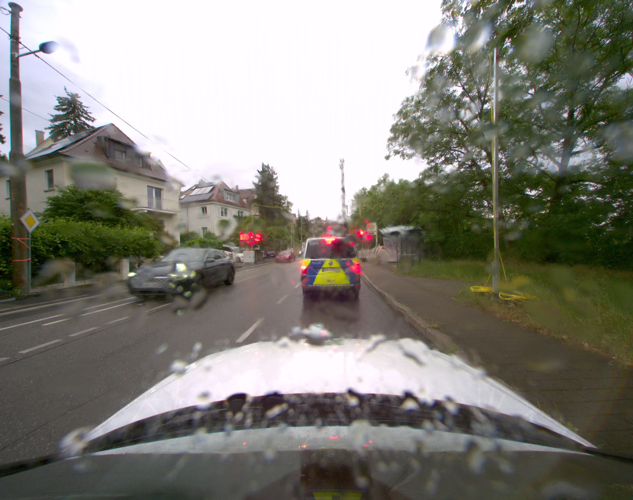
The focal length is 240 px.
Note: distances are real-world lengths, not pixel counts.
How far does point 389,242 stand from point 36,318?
18273mm

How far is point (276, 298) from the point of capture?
7.59 meters

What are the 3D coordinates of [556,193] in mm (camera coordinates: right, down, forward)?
(11679, -2703, 11760)

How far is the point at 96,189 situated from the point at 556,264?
25007 mm

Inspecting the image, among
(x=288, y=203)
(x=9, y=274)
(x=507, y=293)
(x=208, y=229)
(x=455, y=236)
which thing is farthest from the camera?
(x=288, y=203)

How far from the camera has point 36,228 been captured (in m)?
8.15

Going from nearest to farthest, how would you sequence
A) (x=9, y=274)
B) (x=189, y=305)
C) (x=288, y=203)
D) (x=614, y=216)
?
(x=189, y=305) < (x=9, y=274) < (x=614, y=216) < (x=288, y=203)

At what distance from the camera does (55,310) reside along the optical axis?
6.25 meters

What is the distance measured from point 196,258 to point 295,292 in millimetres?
4731

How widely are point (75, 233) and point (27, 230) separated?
1660 millimetres

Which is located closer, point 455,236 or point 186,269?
point 186,269

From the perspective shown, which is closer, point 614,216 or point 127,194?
point 614,216

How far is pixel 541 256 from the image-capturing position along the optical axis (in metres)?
11.8

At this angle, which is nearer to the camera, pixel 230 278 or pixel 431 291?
pixel 431 291

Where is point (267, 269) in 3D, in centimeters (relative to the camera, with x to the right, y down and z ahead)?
(-400, 158, 1769)

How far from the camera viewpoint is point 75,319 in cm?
540

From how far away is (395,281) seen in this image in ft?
33.0

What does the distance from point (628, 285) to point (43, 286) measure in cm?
1967

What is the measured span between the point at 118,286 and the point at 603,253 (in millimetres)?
21316

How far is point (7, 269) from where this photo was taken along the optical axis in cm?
749

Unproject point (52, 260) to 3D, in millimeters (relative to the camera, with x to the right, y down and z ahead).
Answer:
(-10307, 449, 9102)

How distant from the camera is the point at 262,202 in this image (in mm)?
44730

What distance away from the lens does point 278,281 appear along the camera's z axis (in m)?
11.6
